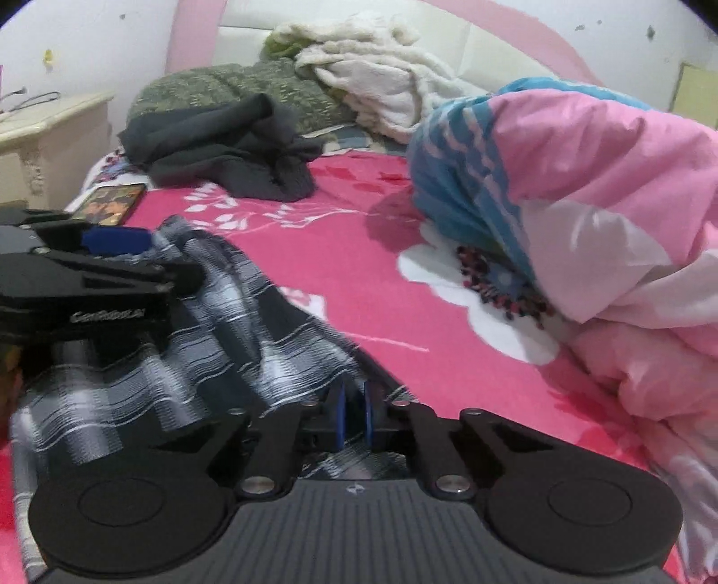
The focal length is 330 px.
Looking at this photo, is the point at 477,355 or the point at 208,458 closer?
the point at 208,458

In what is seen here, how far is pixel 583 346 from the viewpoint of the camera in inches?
10.00

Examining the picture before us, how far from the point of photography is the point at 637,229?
168mm

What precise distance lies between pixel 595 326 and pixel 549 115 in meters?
0.18

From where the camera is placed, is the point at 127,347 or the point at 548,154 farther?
the point at 548,154

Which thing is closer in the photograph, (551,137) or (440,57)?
(551,137)

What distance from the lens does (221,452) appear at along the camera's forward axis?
0.07m

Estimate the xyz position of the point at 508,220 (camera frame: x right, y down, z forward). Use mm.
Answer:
(137, -79, 274)

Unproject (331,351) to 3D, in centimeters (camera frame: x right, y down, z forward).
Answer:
(-1.3, 2.3, 17.8)

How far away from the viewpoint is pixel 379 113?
539 mm

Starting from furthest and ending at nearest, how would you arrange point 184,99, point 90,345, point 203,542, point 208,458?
point 184,99, point 90,345, point 208,458, point 203,542

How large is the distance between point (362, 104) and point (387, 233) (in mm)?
340

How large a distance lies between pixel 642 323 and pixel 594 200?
99mm

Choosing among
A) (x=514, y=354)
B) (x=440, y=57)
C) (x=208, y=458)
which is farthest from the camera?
(x=440, y=57)

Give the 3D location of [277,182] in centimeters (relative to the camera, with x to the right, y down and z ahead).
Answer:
(-9.3, -15.0, 37.5)

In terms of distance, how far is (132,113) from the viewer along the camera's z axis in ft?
1.40

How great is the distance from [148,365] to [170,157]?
0.28m

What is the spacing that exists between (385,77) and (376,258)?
38.7cm

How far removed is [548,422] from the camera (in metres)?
0.22

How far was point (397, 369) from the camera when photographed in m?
0.22

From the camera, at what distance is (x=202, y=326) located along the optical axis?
6.74 inches

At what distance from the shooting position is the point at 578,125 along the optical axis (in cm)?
17.8

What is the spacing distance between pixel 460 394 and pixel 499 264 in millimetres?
192
